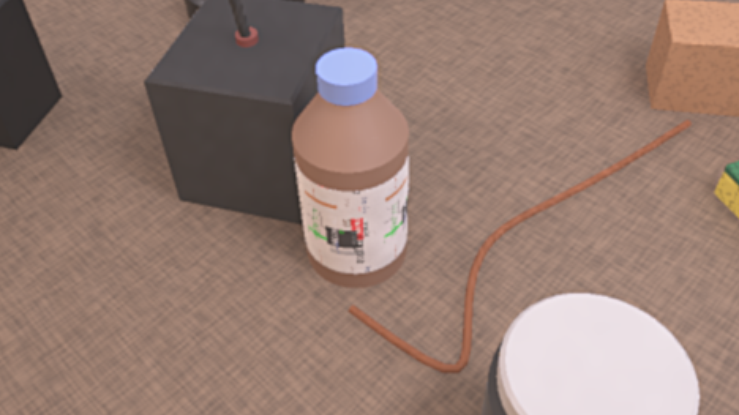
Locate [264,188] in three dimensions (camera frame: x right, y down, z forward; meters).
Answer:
(-0.067, -0.012, 0.471)

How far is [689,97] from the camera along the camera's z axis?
1.786 ft

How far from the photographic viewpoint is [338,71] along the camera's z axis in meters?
0.367

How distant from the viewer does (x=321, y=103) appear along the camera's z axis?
38.0 centimetres

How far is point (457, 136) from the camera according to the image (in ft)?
1.786

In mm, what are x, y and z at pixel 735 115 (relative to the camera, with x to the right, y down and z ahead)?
(263, -67, 550)

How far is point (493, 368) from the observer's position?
1.047 ft

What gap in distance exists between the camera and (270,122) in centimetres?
42.6

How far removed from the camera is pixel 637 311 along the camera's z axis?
315mm

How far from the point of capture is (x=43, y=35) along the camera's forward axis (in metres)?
0.647

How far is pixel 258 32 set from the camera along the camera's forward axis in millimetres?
455

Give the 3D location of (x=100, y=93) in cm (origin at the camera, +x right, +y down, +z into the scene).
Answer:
(-21.7, -9.2, 58.9)
